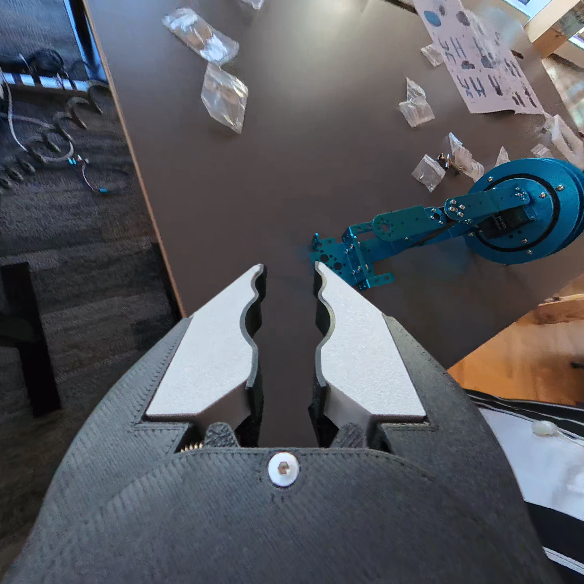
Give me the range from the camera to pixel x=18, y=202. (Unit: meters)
Roughly 1.017 m.
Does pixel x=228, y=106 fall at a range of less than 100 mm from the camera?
Nope.
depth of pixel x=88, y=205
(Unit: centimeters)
Roughly 111.8 cm.
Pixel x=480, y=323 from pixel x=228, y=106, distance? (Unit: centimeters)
Roughly 38.1 cm.
